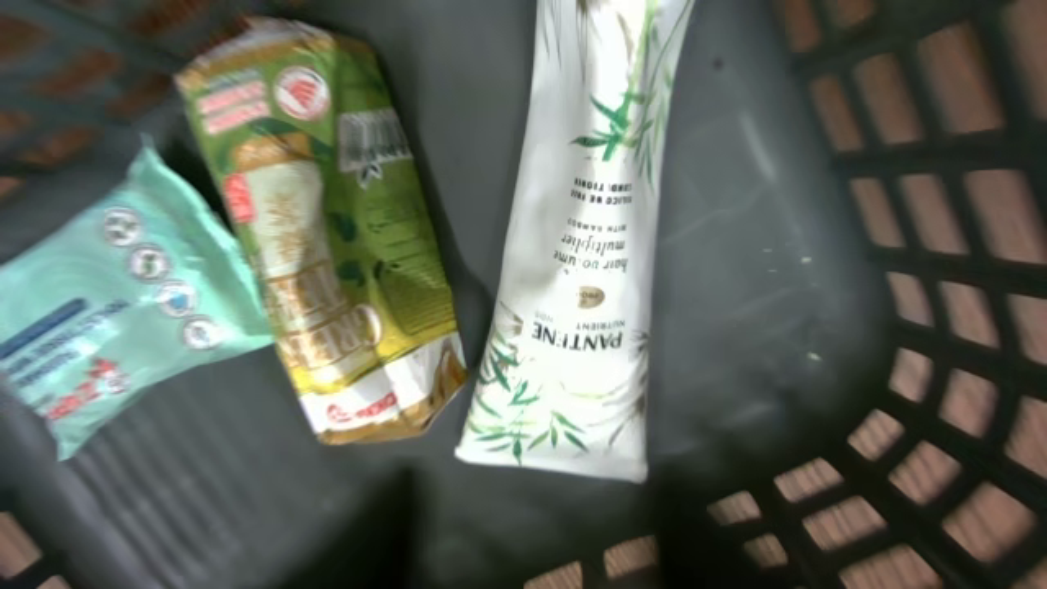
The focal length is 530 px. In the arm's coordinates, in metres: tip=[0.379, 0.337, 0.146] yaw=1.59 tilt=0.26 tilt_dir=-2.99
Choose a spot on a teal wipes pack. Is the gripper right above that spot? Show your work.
Teal wipes pack: at (133, 303)
Spot straight below the gripper: (532, 342)
Error right in the image: about -0.147 m
Error up in the image: about 0.010 m
Image right, in the arm's axes = (cos(yaw), sin(yaw)) = (cos(1.59), sin(1.59)) = (-0.019, 1.000)
Image up, in the arm's axes = (-sin(yaw), cos(yaw)) = (-1.000, -0.019)
Move = error right * image right + error up * image up = -0.147 * (-0.019, 1.000) + 0.010 * (-1.000, -0.019) = (-0.007, -0.147) m
New position = tip + move = (0.379, 0.337) + (-0.007, -0.147) = (0.372, 0.190) m
Length of the move = sqrt((-0.007)^2 + (-0.147)^2) = 0.147 m
Lined up (within 0.02 m)? 0.147 >= 0.02, so no
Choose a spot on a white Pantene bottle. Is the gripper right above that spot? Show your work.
White Pantene bottle: at (561, 385)
Spot straight below the gripper: (532, 342)
Error right in the image: about 0.011 m
Error up in the image: about -0.015 m
Image right, in the arm's axes = (cos(yaw), sin(yaw)) = (cos(1.59), sin(1.59)) = (-0.019, 1.000)
Image up, in the arm's axes = (-sin(yaw), cos(yaw)) = (-1.000, -0.019)
Move = error right * image right + error up * image up = 0.011 * (-0.019, 1.000) + (-0.015) * (-1.000, -0.019) = (0.015, 0.011) m
New position = tip + move = (0.379, 0.337) + (0.015, 0.011) = (0.394, 0.348) m
Length of the move = sqrt(0.015^2 + 0.011^2) = 0.019 m
Lined up (within 0.02 m)? 0.019 < 0.02, so yes
